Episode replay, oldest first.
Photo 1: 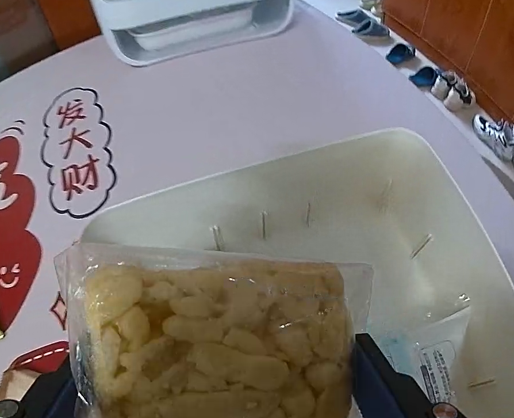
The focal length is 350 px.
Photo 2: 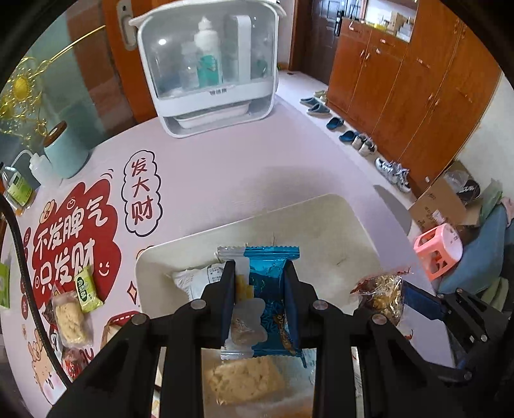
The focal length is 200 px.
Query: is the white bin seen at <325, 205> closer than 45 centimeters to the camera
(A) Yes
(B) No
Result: A
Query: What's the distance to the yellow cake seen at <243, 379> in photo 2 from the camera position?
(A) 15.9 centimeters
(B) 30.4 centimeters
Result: A
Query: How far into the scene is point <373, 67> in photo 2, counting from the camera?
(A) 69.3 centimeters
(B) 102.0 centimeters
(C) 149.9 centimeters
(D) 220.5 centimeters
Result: B
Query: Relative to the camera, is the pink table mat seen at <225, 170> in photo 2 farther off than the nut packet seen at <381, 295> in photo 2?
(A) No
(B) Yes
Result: B
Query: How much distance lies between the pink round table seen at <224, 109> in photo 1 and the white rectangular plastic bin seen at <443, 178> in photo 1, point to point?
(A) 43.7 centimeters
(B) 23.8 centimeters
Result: B
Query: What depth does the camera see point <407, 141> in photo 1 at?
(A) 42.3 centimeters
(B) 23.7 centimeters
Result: B
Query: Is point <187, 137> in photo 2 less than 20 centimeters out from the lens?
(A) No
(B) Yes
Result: A
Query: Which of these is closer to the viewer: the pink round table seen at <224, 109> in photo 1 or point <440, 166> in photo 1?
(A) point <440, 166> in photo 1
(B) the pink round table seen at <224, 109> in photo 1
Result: A
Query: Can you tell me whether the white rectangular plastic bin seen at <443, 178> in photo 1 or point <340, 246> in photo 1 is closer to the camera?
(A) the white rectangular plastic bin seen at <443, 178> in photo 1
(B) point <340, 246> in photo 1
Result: A
